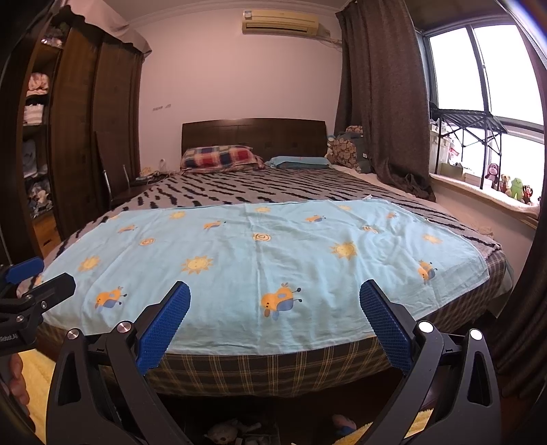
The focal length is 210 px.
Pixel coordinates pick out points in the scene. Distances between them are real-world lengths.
<question>Can you measure the point at (442, 236) to the point at (259, 132)?</question>
<answer>6.1 feet</answer>
<question>What is the depth value of the point at (181, 252)?</question>
<answer>1.4 feet</answer>
<question>Work out how far the point at (442, 236) is from the camera's viewpoint.</question>
<answer>1.5 feet</answer>
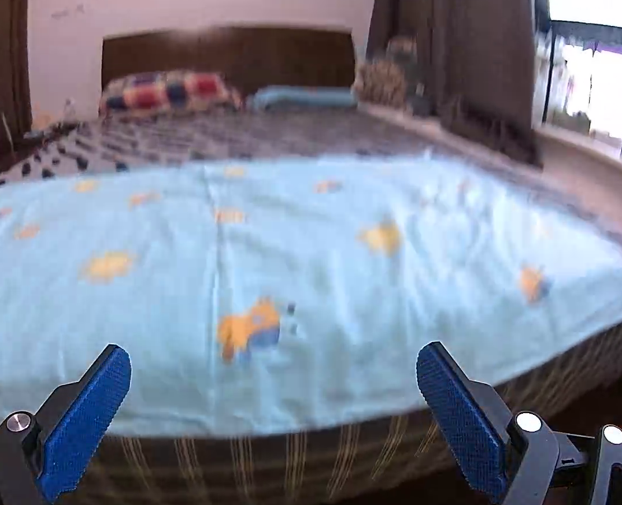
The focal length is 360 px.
<question>Can you measure the point at (384, 311) to the point at (25, 250)?</question>
<answer>1.4 feet</answer>
<question>What is the depth value of the point at (300, 378)?</question>
<answer>0.8 feet</answer>
<question>Work out how far the point at (66, 436) is from the camera's viewpoint.</question>
<answer>0.2 feet</answer>
